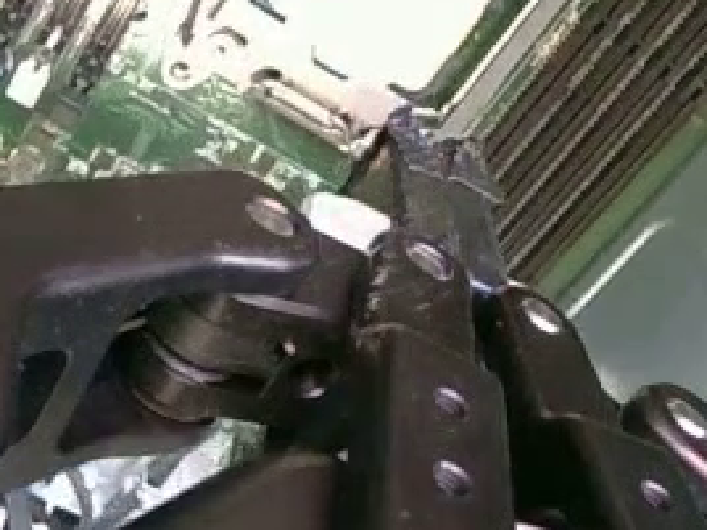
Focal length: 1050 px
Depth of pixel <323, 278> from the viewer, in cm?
11.8 centimetres
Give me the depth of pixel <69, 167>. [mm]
266 millimetres
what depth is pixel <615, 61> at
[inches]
9.8 inches
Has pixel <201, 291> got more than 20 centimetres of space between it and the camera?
no
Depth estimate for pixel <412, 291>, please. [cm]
11.4 centimetres
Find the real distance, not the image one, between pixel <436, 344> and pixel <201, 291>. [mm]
24 millimetres
